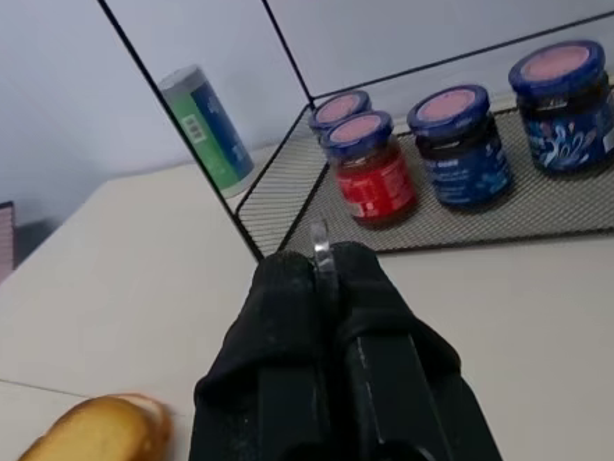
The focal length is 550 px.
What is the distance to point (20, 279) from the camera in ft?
2.330

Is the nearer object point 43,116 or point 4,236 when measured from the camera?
point 43,116

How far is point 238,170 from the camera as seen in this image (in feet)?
1.983

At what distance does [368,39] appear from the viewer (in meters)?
0.540

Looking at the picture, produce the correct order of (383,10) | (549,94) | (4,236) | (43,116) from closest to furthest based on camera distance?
(549,94), (383,10), (43,116), (4,236)

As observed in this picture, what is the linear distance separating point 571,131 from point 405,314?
13.70 inches

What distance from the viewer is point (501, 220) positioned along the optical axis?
0.397m

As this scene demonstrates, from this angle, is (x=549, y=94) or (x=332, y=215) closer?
(x=549, y=94)

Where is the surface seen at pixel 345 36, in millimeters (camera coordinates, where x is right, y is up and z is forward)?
(38, 191, 546)

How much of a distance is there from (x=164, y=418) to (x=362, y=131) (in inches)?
9.82

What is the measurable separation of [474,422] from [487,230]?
1.138ft

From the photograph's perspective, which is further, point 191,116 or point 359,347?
point 191,116

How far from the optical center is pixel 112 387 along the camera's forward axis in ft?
1.419

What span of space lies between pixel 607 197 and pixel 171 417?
0.327 metres

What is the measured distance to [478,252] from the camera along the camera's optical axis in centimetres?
38.3

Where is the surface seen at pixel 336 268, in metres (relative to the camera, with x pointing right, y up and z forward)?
(0.004, -0.006, 0.087)

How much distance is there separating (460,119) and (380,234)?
0.365ft

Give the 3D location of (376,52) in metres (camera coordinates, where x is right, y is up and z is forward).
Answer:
(0.067, 0.174, 0.545)

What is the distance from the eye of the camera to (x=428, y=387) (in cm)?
6.3

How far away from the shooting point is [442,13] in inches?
19.79

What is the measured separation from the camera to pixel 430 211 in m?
0.441

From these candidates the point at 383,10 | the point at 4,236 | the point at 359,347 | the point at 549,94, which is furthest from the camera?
the point at 4,236

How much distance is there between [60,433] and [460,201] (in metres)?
0.325
